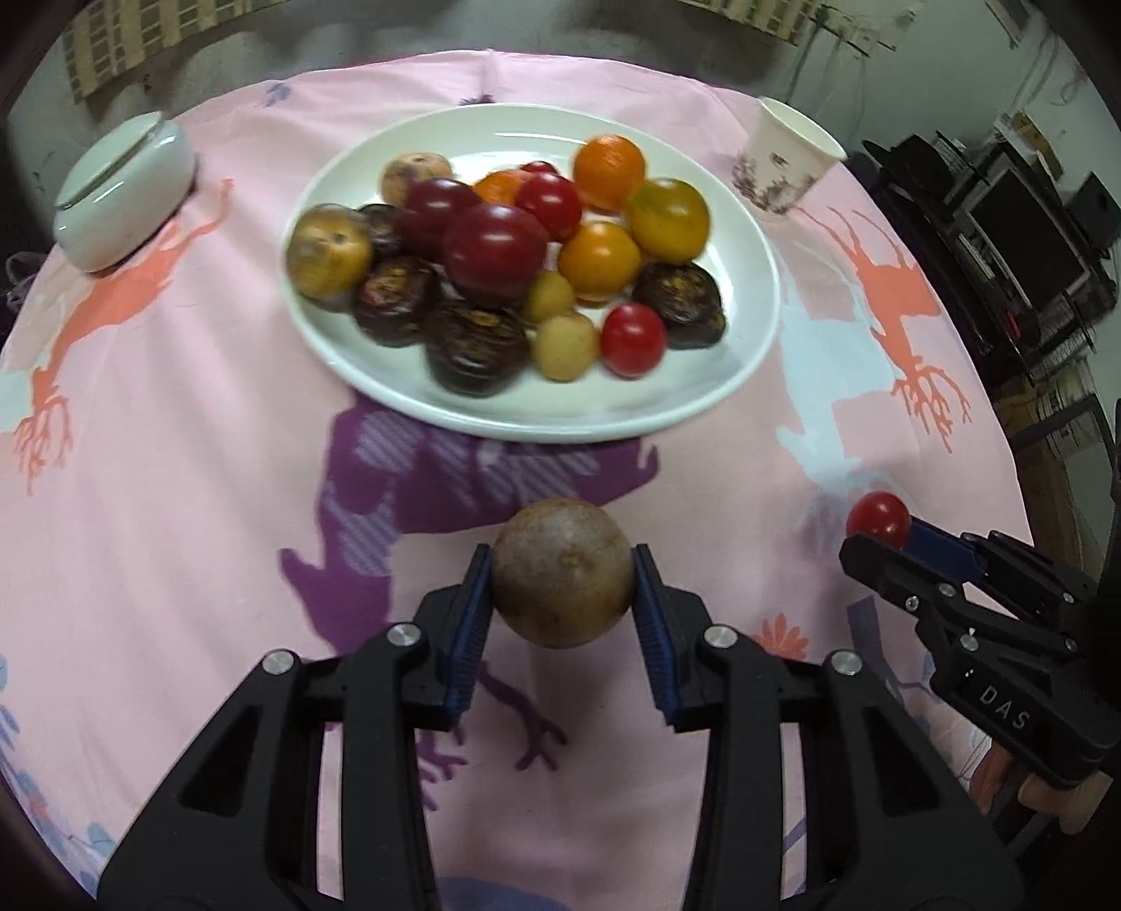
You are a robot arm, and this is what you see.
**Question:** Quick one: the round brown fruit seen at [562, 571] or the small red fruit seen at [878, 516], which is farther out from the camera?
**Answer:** The more distant is the small red fruit.

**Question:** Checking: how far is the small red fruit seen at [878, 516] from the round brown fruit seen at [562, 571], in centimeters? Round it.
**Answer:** Around 13 centimeters.

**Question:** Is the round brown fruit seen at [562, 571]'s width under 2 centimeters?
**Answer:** No.

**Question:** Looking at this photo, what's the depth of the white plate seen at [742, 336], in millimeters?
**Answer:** Maybe 190 millimeters.

